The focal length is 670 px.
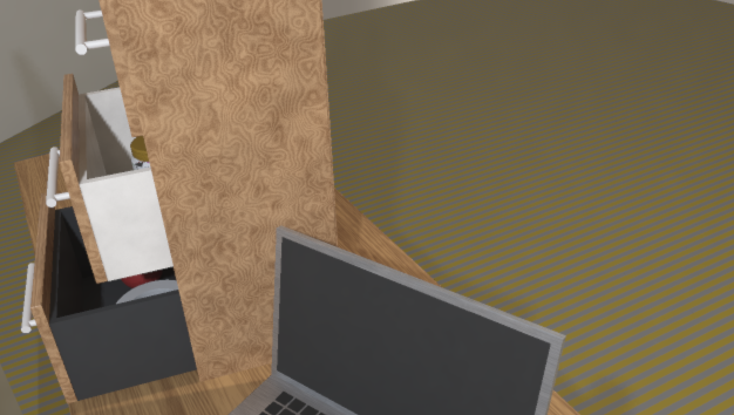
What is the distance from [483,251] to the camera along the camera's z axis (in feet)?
8.51

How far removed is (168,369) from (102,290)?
22.7 cm

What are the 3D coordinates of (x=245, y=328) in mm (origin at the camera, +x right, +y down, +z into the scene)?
(-149, 149, 818)

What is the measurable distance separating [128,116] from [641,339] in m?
1.94

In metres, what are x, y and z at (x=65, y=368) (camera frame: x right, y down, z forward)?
(-0.356, 0.190, 0.768)

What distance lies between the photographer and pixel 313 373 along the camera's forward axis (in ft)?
2.57

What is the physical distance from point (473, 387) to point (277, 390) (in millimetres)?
260

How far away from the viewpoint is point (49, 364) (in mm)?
2125

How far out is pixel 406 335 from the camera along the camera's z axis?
68.9cm

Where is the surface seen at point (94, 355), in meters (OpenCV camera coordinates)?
(-0.324, 0.176, 0.776)

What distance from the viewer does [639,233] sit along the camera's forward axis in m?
2.66

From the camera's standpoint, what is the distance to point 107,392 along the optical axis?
809mm

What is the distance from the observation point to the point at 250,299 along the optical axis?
0.80 m

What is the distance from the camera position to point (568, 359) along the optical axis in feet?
6.91

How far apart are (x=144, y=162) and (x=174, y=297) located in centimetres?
16.5

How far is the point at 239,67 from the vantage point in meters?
0.66
